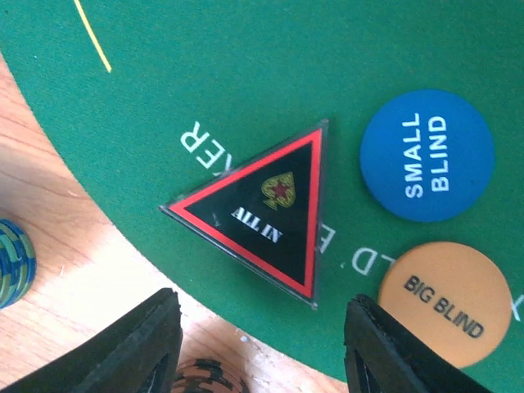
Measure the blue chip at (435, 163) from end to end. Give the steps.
Real size ≈ 4.9 cm
Endpoints: (380, 108), (474, 202)
Size in the image = √((474 − 380)² + (202 − 108)²) = 133 px
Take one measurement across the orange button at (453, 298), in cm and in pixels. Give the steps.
Real size ≈ 4.8 cm
Endpoints: (402, 255), (501, 338)
Size in the image = √((501 − 402)² + (338 − 255)²) = 129 px
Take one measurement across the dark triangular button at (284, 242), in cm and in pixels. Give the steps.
Real size ≈ 5.4 cm
Endpoints: (243, 164), (314, 297)
Size in the image = √((314 − 243)² + (297 − 164)²) = 151 px
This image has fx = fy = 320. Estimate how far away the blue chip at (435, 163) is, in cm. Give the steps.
Distance from the camera = focal length × real size ÷ size in the image = 320 × 4.9 ÷ 133 = 11.8 cm
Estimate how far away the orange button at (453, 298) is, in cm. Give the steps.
Distance from the camera = focal length × real size ÷ size in the image = 320 × 4.8 ÷ 129 = 11.9 cm
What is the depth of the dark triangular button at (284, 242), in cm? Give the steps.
Distance from the camera = focal length × real size ÷ size in the image = 320 × 5.4 ÷ 151 = 11.4 cm
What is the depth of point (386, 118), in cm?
11.7
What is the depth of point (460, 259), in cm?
11.9
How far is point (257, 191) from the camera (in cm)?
11.4
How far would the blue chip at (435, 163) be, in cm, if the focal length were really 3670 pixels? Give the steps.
Distance from the camera = focal length × real size ÷ size in the image = 3670 × 4.9 ÷ 133 = 135.2 cm
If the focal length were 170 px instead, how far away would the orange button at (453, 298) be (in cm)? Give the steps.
Distance from the camera = focal length × real size ÷ size in the image = 170 × 4.8 ÷ 129 = 6.3 cm
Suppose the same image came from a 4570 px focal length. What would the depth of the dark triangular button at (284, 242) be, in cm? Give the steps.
Distance from the camera = focal length × real size ÷ size in the image = 4570 × 5.4 ÷ 151 = 163.4 cm
